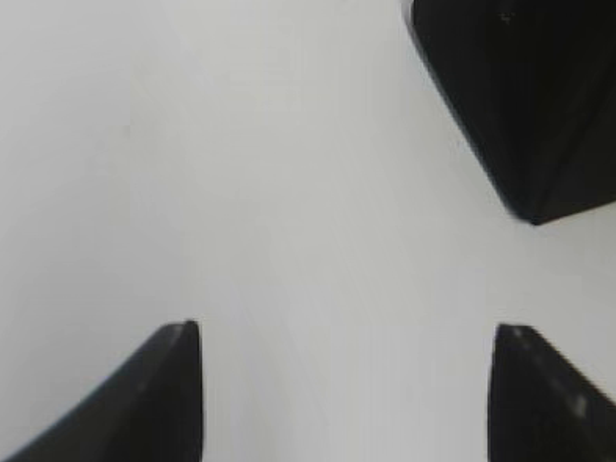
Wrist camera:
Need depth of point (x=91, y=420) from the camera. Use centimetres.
9.0 centimetres from the camera.
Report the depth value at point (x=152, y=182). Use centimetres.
The camera is 41.3 centimetres from point (x=152, y=182).
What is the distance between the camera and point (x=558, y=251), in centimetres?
It's about 41.1 centimetres away.
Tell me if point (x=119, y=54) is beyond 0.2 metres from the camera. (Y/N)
Y
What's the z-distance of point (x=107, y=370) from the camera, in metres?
0.377 metres.
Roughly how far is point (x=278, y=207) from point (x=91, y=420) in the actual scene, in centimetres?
approx 32.4 centimetres
